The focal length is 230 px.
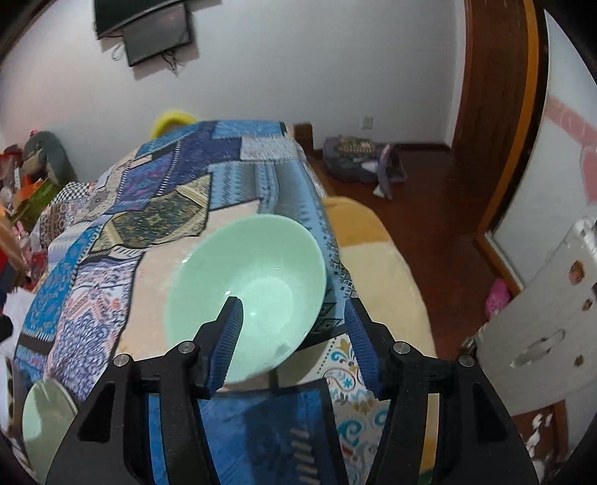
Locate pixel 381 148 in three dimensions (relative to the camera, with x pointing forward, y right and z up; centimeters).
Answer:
(116.9, 51.2, 56.9)

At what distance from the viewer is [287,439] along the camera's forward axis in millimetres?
121

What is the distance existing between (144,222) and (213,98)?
111.7 centimetres

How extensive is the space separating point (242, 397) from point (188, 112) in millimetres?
1467

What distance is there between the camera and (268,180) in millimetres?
411

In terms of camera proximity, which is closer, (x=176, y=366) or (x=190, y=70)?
(x=176, y=366)

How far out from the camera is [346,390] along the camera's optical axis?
0.454 feet

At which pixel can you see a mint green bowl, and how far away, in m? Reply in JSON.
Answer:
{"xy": [250, 287], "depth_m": 0.223}

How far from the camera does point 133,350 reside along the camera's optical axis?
18.0 centimetres

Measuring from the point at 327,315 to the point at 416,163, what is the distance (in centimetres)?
175.4

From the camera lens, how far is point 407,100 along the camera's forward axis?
4.231 ft

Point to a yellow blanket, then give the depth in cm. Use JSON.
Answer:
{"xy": [369, 254], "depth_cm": 19.3}

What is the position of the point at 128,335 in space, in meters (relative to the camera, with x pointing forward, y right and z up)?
(0.193, -0.180, -0.096)

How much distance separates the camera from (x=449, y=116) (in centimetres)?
139.0

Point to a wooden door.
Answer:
(493,112)

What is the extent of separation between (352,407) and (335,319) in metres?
0.069

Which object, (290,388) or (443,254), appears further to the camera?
(443,254)

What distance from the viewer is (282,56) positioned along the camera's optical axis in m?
0.986

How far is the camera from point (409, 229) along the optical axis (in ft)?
3.495

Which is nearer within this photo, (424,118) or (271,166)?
(271,166)
